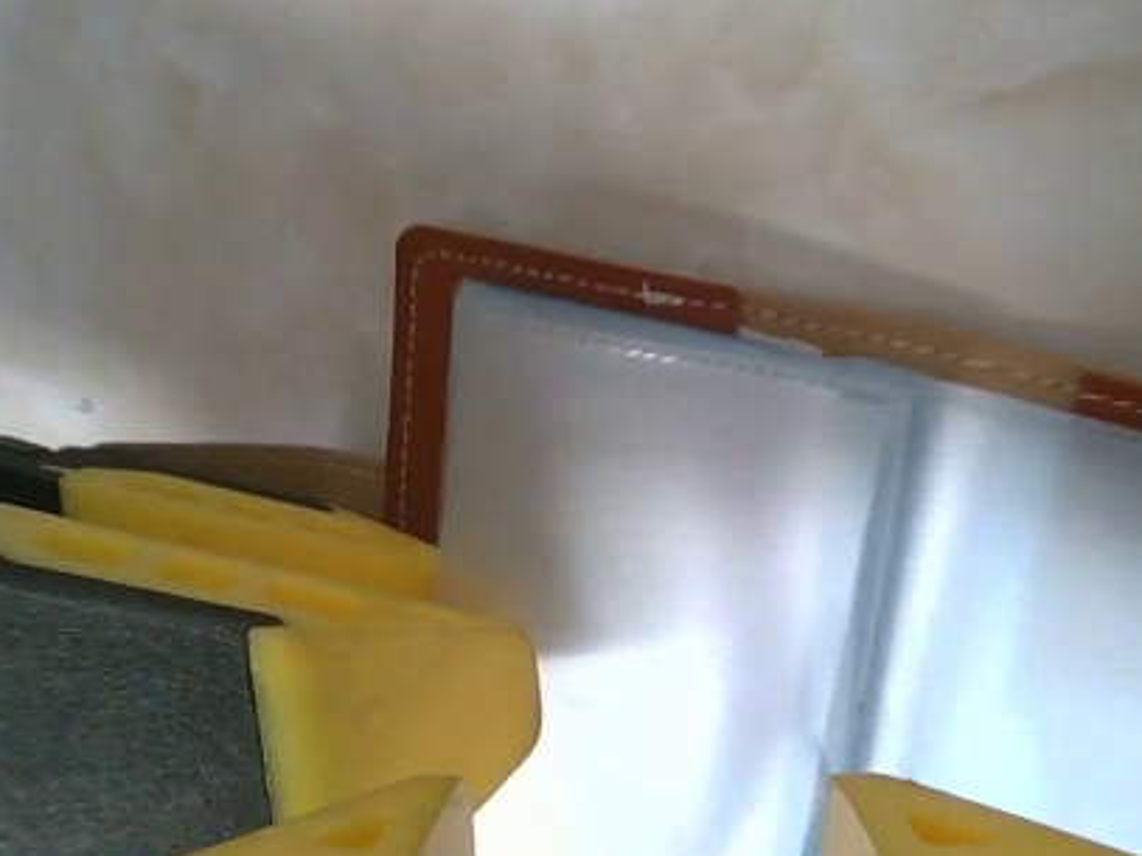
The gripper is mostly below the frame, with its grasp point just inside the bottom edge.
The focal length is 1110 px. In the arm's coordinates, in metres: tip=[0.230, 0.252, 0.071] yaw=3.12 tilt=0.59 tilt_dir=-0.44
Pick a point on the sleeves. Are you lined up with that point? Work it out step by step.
Sleeves: at (669, 627)
Spot straight below the gripper: (876, 606)
Offset right in the picture ≈ -0.028 m
Offset up in the picture ≈ -0.008 m
Picture right, in the arm's axes = (cos(yaw), sin(yaw)) = (cos(3.12), sin(3.12)) = (-1.000, 0.022)
Picture up, in the arm's axes = (-sin(yaw), cos(yaw)) = (-0.022, -1.000)
Move = offset right · picture right + offset up · picture up = -0.028 · (-1.000, 0.022) + (-0.008) · (-0.022, -1.000) = (0.028, 0.007) m
Target = tip + move = (0.230, 0.252) + (0.028, 0.007) = (0.258, 0.259) m
Length of the move = √(0.028² + 0.007²) = 0.029 m
Lined up (within 0.02 m)? 0.029 ≥ 0.02, so no
